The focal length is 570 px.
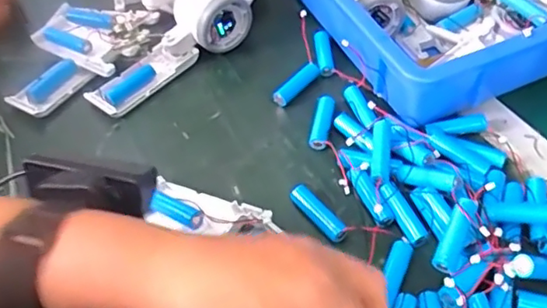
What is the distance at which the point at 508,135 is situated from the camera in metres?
0.46

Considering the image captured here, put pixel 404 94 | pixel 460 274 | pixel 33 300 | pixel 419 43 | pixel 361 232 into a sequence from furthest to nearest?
1. pixel 419 43
2. pixel 404 94
3. pixel 361 232
4. pixel 460 274
5. pixel 33 300

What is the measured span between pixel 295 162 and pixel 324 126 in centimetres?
4.2

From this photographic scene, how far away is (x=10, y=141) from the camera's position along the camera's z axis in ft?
1.60

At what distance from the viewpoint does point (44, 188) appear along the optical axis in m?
0.32

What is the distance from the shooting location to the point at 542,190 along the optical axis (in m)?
0.40

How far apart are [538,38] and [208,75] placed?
0.29 metres

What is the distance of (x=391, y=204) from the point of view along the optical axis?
412mm

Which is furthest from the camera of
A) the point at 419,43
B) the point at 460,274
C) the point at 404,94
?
the point at 419,43

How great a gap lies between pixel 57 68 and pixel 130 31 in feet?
0.25

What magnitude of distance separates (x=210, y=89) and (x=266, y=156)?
0.10 meters

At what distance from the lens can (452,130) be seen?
452 millimetres

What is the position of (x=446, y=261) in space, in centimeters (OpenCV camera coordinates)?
(10.9, 6.7, 35.6)

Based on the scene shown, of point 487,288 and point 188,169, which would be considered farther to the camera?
point 188,169

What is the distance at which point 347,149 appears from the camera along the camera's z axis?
441 mm

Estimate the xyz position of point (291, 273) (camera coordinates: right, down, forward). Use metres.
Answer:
(0.009, 0.056, 0.273)

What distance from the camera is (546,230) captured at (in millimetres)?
384

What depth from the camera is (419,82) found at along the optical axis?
0.41 meters

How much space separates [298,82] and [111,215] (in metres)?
0.24

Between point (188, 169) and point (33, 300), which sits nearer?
point (33, 300)

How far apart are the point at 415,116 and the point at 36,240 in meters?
0.29

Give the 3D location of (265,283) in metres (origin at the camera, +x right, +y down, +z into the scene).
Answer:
(-0.003, 0.060, 0.270)

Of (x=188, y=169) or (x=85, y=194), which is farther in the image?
(x=188, y=169)
